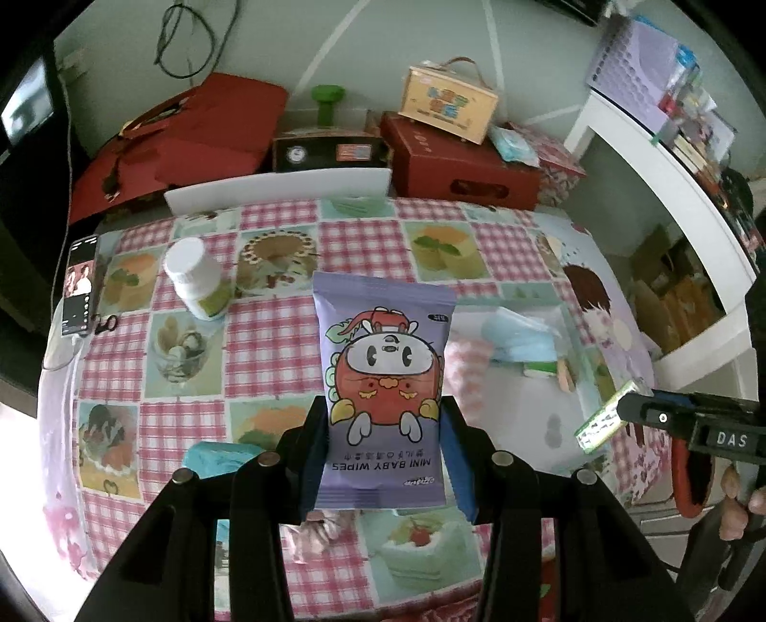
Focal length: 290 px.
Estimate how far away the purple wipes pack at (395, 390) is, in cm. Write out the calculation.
True span ~ 4.4 cm
Opposite edges: (325, 390), (441, 390)
Span in pixels = 441 - 325 = 116 px
Distance = focal length * true span / span in pixels = 290 * 4.4 / 116 = 11.0 cm
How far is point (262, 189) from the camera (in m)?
0.417
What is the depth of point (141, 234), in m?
0.352
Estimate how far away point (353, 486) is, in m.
0.102
